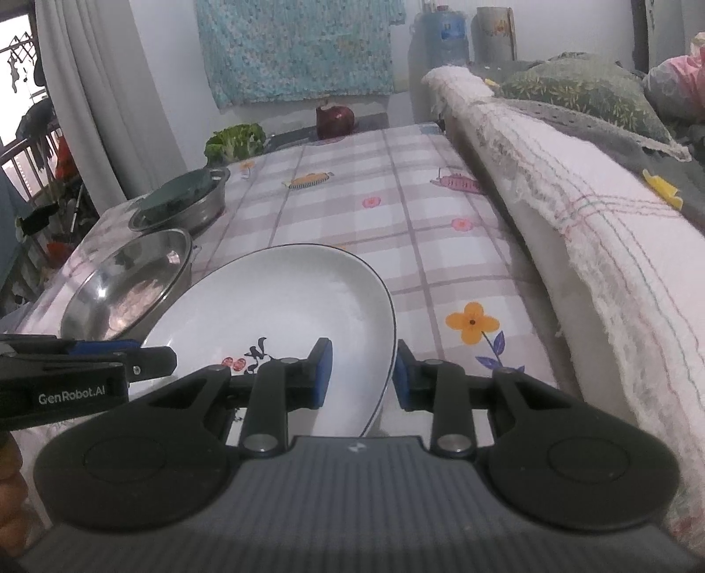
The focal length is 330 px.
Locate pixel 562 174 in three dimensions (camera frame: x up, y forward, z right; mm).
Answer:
(84, 242, 182)

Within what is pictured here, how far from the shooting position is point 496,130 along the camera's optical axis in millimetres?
355

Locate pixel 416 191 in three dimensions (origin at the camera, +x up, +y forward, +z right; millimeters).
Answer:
(91, 369, 68)

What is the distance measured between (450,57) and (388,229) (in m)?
1.784

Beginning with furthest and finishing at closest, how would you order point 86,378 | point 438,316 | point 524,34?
point 524,34 → point 438,316 → point 86,378

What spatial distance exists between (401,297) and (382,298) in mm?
96

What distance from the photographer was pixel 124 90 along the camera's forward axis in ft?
4.401

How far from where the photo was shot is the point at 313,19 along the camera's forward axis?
1.628 meters

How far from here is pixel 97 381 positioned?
101 millimetres

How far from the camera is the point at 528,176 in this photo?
0.276 meters

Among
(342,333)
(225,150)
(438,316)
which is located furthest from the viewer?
(225,150)

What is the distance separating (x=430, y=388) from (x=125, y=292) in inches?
15.51

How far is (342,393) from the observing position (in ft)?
0.478

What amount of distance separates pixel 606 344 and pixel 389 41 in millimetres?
2158

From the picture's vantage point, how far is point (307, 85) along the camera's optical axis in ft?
6.278

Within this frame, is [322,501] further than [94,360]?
No

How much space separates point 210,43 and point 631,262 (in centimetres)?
249.6

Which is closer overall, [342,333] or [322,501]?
[322,501]

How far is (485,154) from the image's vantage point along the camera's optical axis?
14.85 inches

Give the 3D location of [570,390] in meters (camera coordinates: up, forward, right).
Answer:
(-0.075, 0.162, 0.132)

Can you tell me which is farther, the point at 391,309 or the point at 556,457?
the point at 391,309

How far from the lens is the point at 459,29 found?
4.739 feet

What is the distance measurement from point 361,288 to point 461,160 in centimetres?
34.8
